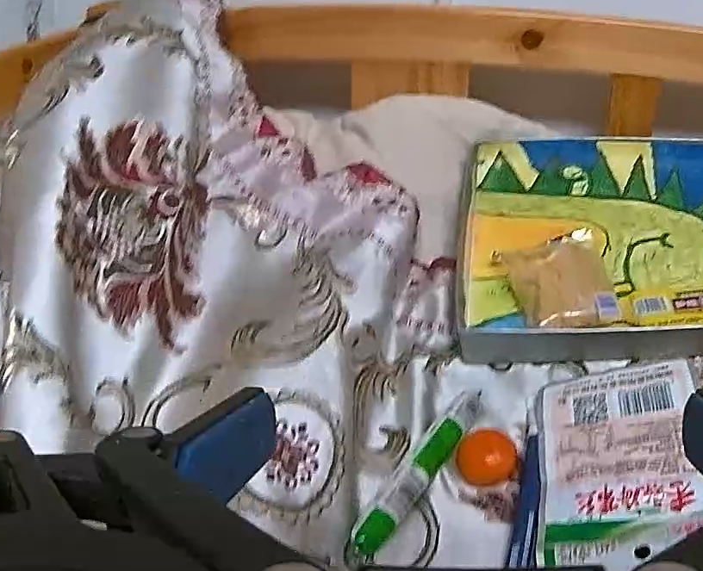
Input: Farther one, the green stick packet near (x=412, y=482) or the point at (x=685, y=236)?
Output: The point at (x=685, y=236).
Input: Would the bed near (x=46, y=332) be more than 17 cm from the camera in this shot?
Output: Yes.
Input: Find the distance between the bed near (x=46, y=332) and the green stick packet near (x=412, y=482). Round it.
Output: 20 cm.
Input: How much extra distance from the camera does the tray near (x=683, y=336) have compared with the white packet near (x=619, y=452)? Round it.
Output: 7 cm.
